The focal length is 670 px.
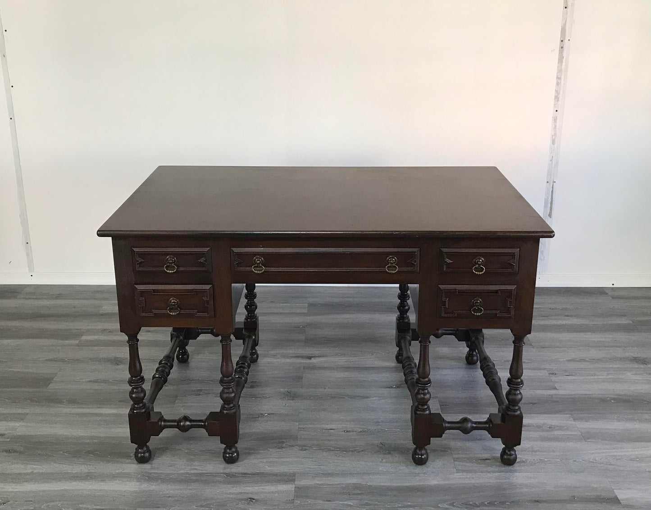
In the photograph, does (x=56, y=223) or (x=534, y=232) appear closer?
(x=534, y=232)

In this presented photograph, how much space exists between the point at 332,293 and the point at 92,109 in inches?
65.6

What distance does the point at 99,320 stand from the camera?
3.53 metres

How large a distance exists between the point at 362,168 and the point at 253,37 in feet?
3.59

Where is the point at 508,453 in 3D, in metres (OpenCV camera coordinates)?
(0.66, 0.72, 2.44)

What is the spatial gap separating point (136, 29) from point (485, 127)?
1.93 m

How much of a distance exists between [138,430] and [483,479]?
4.10 ft

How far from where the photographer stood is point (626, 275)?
3.91 metres

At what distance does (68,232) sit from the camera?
387 cm

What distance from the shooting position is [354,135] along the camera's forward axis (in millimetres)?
3689

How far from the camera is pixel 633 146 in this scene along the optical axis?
3686mm

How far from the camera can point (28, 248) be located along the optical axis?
12.8 feet

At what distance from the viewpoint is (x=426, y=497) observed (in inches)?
90.0

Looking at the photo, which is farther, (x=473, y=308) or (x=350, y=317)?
(x=350, y=317)

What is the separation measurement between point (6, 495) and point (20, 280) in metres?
1.92

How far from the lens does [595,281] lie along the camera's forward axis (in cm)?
390

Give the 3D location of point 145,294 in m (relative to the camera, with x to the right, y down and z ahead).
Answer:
(-0.61, 0.13, 2.27)

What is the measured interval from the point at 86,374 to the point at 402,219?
167 cm

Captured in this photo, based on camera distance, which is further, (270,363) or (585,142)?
(585,142)

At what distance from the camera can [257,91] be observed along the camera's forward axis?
361 centimetres

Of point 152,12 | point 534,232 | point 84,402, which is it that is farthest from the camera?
point 152,12

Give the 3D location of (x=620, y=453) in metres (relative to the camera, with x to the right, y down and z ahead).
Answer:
(1.09, 0.73, 2.49)

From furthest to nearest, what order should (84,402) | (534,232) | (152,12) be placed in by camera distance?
(152,12) → (84,402) → (534,232)
